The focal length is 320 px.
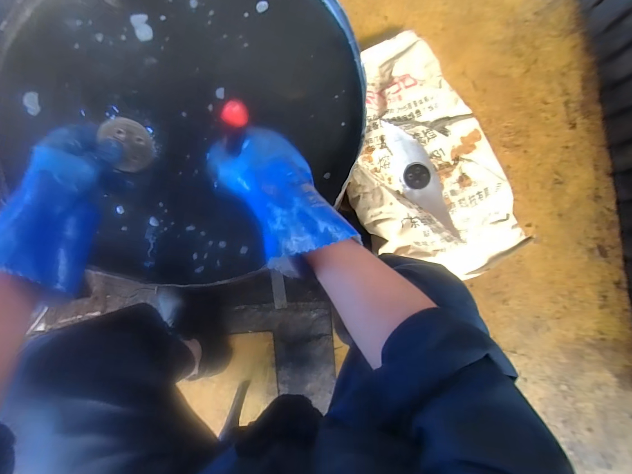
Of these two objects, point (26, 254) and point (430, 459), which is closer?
point (430, 459)

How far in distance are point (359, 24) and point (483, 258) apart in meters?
0.695

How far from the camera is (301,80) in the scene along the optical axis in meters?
0.500

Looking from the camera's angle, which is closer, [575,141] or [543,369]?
[543,369]

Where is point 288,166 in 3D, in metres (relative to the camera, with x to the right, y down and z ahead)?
(-0.028, -0.071, 0.320)

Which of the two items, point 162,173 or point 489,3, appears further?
point 489,3

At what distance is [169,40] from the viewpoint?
1.653 feet

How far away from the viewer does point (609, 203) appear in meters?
0.822

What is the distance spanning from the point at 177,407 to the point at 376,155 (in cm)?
61.0

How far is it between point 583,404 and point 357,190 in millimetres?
728

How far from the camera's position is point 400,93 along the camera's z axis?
0.761 meters

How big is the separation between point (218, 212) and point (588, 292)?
884 millimetres

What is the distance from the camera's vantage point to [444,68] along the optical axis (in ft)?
2.839

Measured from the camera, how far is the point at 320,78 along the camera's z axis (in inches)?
19.60

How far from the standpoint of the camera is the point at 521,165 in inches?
32.47

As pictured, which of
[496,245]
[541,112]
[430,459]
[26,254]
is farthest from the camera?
[541,112]

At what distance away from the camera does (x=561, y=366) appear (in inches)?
30.00

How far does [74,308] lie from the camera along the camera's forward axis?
0.721 m

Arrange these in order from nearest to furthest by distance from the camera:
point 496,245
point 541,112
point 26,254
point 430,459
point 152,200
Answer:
point 430,459, point 26,254, point 152,200, point 496,245, point 541,112

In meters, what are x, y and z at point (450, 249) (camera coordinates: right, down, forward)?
(0.288, 0.026, 0.674)

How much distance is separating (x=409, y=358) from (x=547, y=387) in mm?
742

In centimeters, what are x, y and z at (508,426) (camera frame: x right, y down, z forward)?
(13.2, 13.0, 21.6)

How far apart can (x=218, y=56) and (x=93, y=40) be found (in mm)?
200
